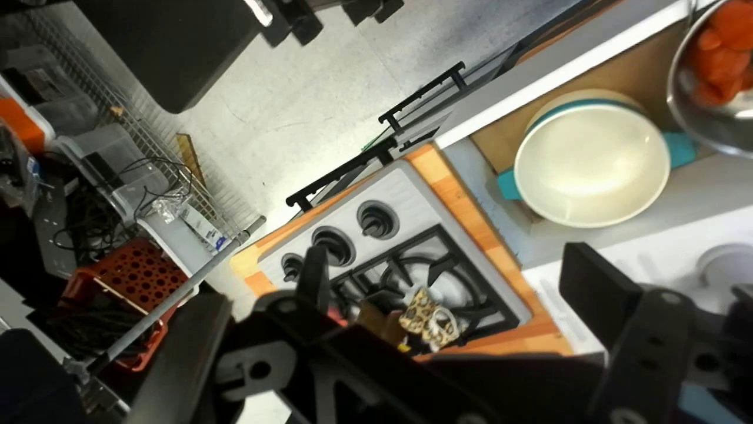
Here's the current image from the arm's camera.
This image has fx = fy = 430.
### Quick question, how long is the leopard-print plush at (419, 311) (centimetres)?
6.0 cm

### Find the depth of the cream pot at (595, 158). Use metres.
0.431 m

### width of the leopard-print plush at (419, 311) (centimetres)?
4.2 cm

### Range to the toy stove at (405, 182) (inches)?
16.9 in

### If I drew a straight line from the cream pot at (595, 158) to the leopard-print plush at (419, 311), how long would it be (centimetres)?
23.8 cm

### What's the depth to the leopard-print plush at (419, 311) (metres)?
0.464 m

